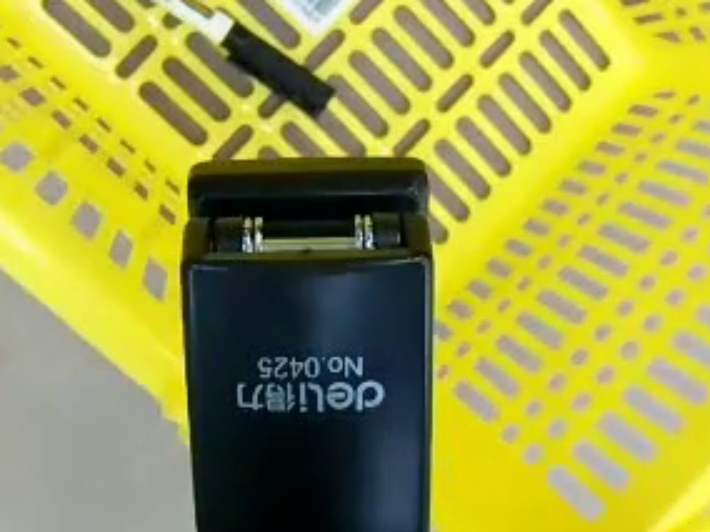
Which one's nearer, the white marker near (178, 11) or the long black stapler near (308, 458)?
(1) the white marker
(2) the long black stapler
(2) the long black stapler

Tell me which of the surface at (316, 478) and the surface at (106, 390) sits nearer to the lens.
(1) the surface at (106, 390)
(2) the surface at (316, 478)
(2) the surface at (316, 478)

How far does the camera sit from the surface at (101, 510)?
(1) 661 mm
(2) 395 mm
(3) 1854 mm
(4) 1107 mm
(2) 395 mm

Figure out whether the surface at (48, 148) or the surface at (571, 68) is nearer the camera.
(1) the surface at (571, 68)
(2) the surface at (48, 148)
(2) the surface at (48, 148)

camera to the surface at (386, 183) distance pls
(1) 292 mm
(2) 174 mm
(3) 104 mm
(3) 104 mm

Any idea how far the long black stapler near (308, 458) is from the white marker near (178, 11)?
(1) 151 mm
(2) 290 mm
(2) 290 mm

If I drew a straight line from the surface at (386, 183) to the surface at (98, 295), how long would it be?
(1) 336 mm
(2) 110 mm
(3) 192 mm
(4) 589 mm
(2) 110 mm

Judge whether the surface at (98, 295) lies more than 300 mm away from the camera.
(1) No
(2) Yes
(1) No

